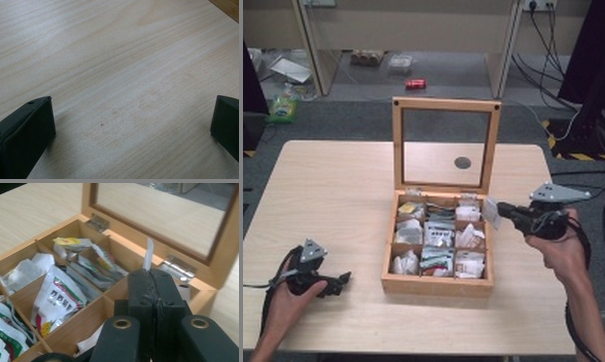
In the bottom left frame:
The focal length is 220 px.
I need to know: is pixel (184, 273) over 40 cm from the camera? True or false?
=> false
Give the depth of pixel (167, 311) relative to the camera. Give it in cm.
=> about 8 cm
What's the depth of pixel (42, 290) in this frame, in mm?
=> about 252 mm
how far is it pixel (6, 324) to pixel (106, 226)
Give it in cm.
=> about 17 cm
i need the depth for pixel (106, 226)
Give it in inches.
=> about 12 in
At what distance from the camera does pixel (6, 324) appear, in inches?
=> about 8 in
